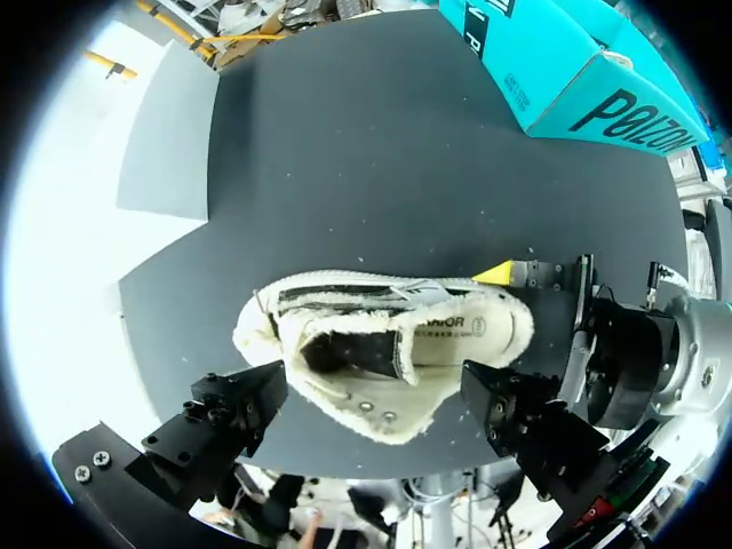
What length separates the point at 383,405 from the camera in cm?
15.0

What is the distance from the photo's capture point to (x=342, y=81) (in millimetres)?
215

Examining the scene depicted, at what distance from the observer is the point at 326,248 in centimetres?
23.1

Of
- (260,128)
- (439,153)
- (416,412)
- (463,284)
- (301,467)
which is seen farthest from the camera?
(301,467)

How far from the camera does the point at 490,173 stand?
7.98 inches

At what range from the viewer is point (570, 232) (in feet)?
0.633

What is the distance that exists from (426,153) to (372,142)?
0.182 feet

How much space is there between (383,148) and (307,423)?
0.322 m

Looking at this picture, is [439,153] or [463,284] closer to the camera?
[463,284]

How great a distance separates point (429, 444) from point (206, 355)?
313mm

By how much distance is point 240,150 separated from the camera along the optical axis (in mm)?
239

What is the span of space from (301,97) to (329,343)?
281 mm

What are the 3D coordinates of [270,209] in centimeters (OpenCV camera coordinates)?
(-11.1, -7.8, 23.7)

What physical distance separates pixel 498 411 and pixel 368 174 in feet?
0.720

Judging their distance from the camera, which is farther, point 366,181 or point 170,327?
point 170,327

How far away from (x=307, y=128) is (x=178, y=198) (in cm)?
16.8

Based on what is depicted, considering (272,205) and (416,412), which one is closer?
(416,412)

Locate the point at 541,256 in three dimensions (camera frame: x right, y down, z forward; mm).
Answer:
(170, -25, 201)

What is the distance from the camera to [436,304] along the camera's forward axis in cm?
14.6

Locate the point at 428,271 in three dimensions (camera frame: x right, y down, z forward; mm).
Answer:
(51, -9, 219)

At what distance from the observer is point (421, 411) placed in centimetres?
14.3

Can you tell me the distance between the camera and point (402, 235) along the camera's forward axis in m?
0.220

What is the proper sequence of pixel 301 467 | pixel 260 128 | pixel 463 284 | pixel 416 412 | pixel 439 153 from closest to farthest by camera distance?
pixel 416 412 < pixel 463 284 < pixel 439 153 < pixel 260 128 < pixel 301 467
